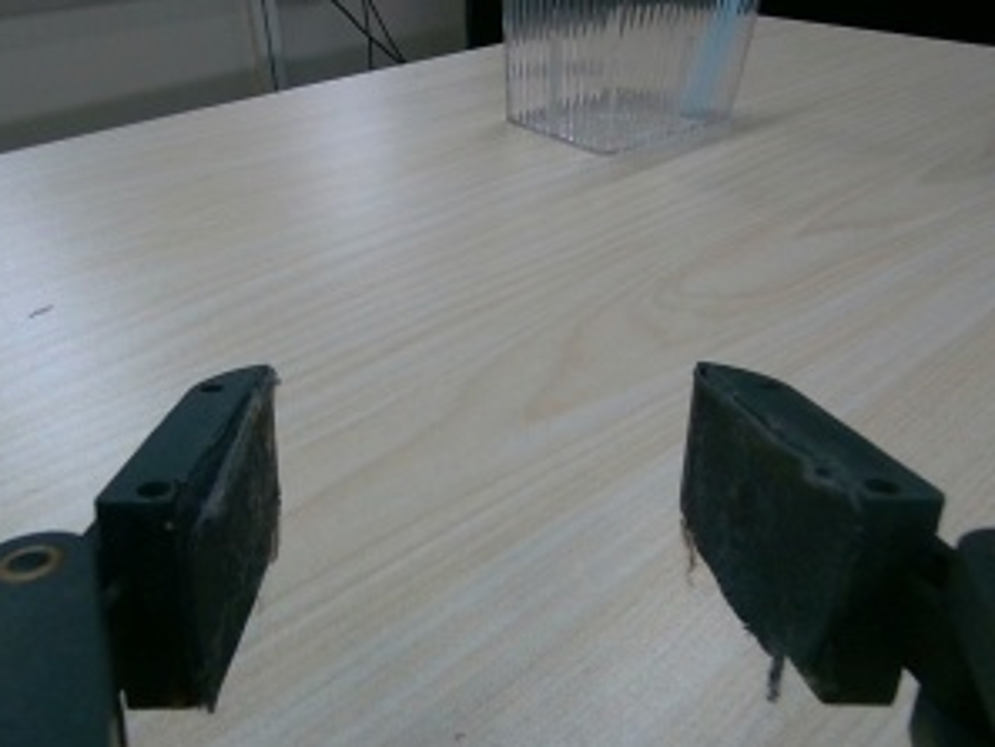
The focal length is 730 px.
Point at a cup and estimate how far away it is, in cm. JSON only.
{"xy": [628, 45], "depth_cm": 32.2}
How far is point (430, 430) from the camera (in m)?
0.20
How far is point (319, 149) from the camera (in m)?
0.38
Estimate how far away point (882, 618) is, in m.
0.07
